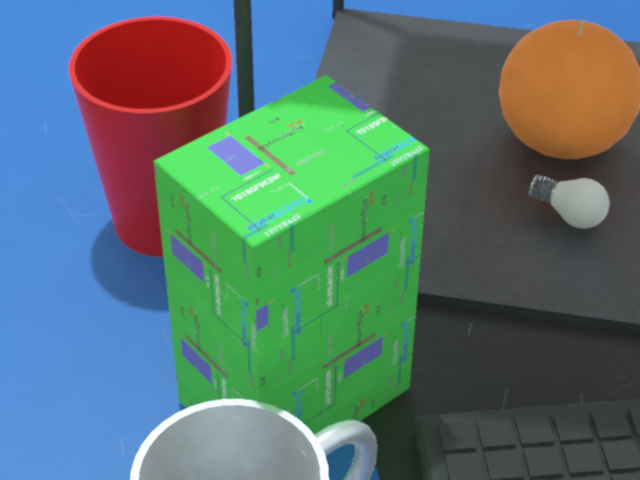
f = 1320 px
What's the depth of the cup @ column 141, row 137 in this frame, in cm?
67.5
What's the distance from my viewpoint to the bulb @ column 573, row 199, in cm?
74.0
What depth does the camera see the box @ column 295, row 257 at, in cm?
54.6
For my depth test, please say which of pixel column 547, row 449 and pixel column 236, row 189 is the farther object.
pixel column 547, row 449
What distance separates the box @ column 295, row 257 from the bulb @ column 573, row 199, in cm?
24.8
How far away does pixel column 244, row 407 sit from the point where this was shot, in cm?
56.0
